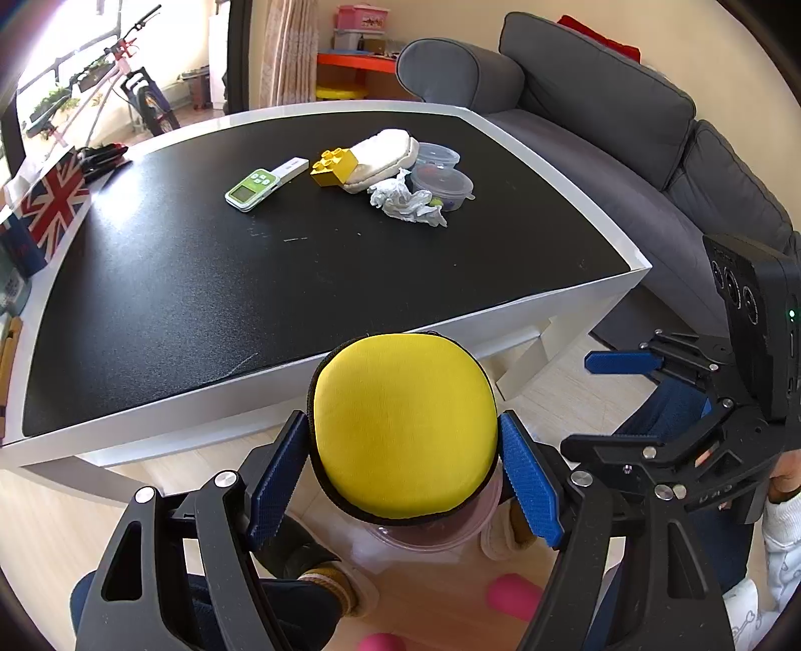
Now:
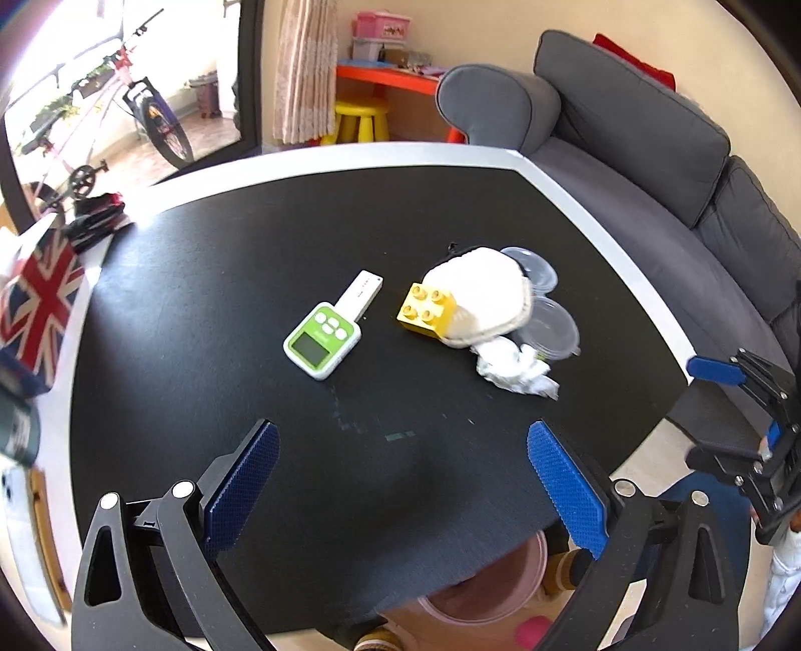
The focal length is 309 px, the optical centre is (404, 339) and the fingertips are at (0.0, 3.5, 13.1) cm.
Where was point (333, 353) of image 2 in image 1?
[257, 193]
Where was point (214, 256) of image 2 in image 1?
[190, 166]
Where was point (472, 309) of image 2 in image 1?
[369, 162]
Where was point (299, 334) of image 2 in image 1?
[238, 187]
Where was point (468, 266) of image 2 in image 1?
[372, 141]
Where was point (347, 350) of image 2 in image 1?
[269, 191]
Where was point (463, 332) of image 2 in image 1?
[360, 177]
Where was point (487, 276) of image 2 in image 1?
[384, 142]
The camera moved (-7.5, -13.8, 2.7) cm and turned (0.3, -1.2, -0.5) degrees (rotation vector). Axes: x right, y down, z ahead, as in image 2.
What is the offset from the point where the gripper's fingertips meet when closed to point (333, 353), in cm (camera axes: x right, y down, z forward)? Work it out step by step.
Match in image 1: (257, 193)
Lens distortion: too large to triangulate
Depth ≈ 20.3 cm
Right of the camera = (x − centre x) × depth / focal length = (333 − 404) × 20.3 / 309 = -4.7 cm
Down from the camera = (y − centre y) × depth / focal length = (353 − 339) × 20.3 / 309 = 0.9 cm
Offset = (right, down, depth) − fingertips = (-4.7, 0.9, 20.3) − (0.0, 3.5, 13.1) = (-4.7, -2.6, 7.2) cm
Between the fingers? no
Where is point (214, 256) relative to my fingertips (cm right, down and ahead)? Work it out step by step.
Match in image 1: (190, 166)
Lens distortion: too large to triangulate
Depth ≈ 25.0 cm
Right of the camera ≈ -18.5 cm
Down from the camera ≈ -8.0 cm
Offset = (right, down, depth) − fingertips = (-18.5, -8.0, 25.0) − (0.0, 3.5, 13.1) = (-18.5, -11.5, 11.9) cm
Between the fingers? no
